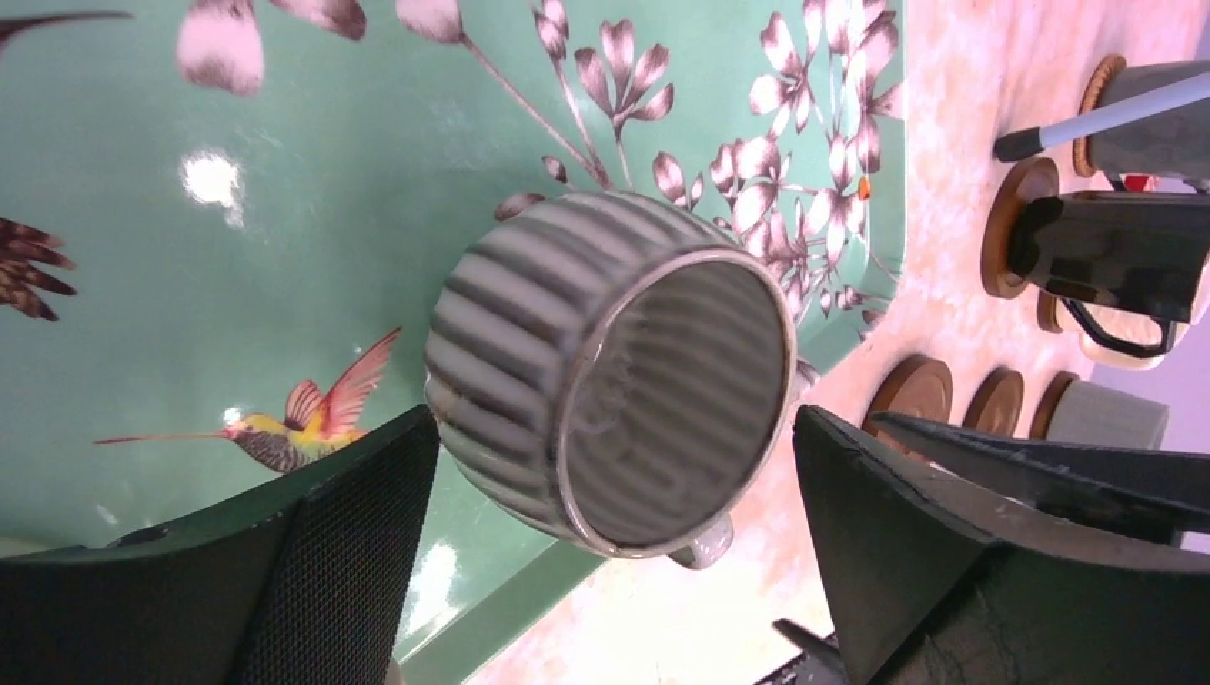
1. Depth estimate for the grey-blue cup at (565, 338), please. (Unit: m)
0.135 meters
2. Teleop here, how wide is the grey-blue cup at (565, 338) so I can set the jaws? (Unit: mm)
107 millimeters
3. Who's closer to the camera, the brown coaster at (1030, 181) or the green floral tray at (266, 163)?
The green floral tray
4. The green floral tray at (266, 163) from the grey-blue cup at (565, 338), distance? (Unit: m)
0.089 meters
